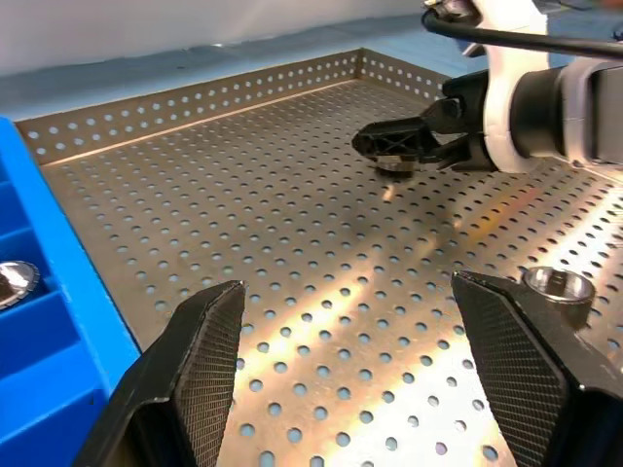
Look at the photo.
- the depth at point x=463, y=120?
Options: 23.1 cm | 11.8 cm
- 23.1 cm
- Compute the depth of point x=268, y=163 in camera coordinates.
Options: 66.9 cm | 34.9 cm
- 34.9 cm
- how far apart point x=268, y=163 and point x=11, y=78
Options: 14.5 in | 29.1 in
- 14.5 in
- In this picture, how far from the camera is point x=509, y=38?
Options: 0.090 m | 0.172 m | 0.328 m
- 0.172 m
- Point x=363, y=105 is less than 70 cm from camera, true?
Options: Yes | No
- Yes
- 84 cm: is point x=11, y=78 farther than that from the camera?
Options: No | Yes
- No
